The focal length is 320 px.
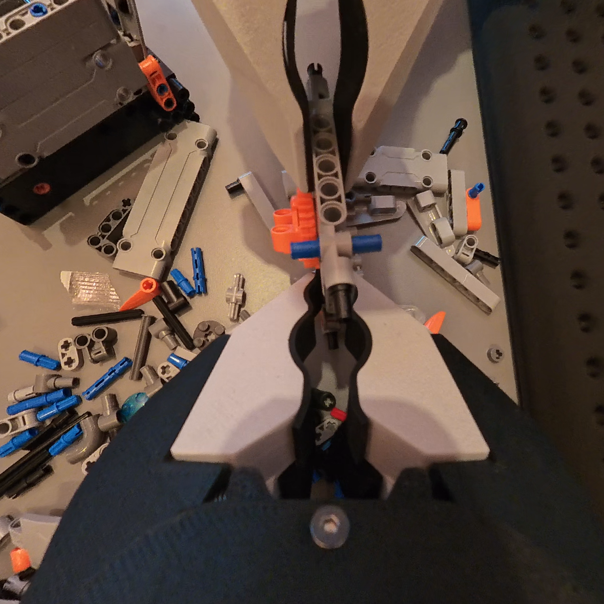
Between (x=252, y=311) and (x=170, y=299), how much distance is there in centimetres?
3.9

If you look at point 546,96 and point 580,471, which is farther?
point 546,96

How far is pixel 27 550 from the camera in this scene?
0.453 ft

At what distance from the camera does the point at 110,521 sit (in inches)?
2.22

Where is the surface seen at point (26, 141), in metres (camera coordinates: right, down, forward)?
(-0.108, -0.063, 0.138)

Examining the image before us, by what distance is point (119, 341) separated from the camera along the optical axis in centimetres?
16.5

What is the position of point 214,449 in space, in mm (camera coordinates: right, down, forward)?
(-17, 30, 66)

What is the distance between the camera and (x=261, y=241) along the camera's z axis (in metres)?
0.17

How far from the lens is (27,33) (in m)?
0.11

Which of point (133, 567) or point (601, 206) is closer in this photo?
point (133, 567)

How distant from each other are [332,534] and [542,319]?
15.3cm

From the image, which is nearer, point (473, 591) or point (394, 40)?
point (473, 591)

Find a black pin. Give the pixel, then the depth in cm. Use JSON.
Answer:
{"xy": [339, 299], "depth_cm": 8.4}

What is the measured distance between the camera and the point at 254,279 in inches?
6.69

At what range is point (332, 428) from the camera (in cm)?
15.2

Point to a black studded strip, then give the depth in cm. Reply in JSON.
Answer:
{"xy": [589, 254], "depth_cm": 15.0}

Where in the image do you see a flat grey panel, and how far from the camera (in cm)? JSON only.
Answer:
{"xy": [166, 205], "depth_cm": 17.0}

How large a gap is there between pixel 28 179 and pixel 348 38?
0.509ft

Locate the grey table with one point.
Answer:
(240, 90)

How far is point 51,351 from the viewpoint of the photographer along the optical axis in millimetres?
164

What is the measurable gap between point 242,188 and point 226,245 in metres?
0.03
